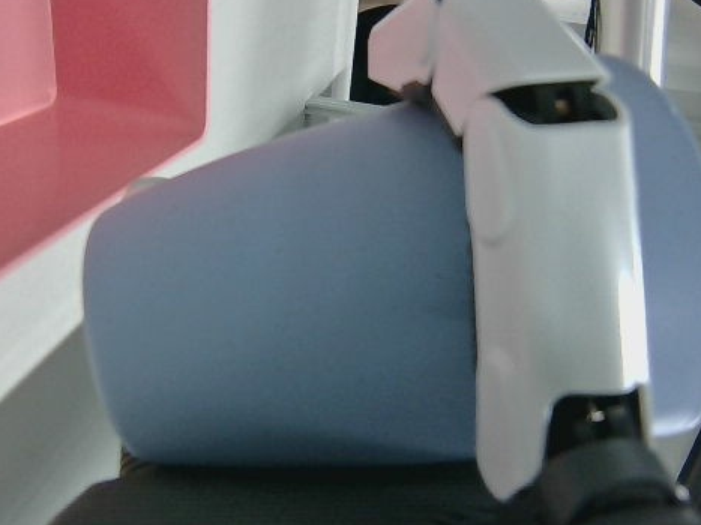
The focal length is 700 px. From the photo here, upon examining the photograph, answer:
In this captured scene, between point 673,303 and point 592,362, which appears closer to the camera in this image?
point 592,362

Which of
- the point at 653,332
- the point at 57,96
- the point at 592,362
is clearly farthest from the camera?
the point at 57,96

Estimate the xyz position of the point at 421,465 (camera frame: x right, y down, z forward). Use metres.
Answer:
(0.012, 0.035, 0.122)

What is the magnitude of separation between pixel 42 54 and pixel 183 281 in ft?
1.264

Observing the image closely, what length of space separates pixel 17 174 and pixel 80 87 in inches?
4.68

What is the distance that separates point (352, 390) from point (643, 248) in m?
0.048

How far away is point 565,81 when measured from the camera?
0.089 m

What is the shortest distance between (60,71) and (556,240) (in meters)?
0.444

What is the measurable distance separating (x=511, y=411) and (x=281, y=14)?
2.974ft

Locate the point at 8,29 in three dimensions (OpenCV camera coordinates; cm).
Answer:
(-20.2, -13.8, 39.9)

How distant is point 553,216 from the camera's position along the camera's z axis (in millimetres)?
85

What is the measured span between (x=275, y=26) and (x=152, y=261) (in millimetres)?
848

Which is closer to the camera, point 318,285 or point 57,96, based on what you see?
point 318,285

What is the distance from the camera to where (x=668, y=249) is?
10.3 cm

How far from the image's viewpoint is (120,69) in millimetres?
450

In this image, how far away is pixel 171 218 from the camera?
0.402 feet

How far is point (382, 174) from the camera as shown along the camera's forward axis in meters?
0.114

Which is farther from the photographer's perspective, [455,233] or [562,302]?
[455,233]

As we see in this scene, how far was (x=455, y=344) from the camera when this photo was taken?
0.110 m

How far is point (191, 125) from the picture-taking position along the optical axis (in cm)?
46.5

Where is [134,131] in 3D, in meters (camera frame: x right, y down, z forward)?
(-0.139, -0.085, 0.442)

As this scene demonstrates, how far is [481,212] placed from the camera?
0.093 metres

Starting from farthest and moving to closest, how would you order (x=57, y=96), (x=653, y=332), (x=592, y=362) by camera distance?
(x=57, y=96), (x=653, y=332), (x=592, y=362)
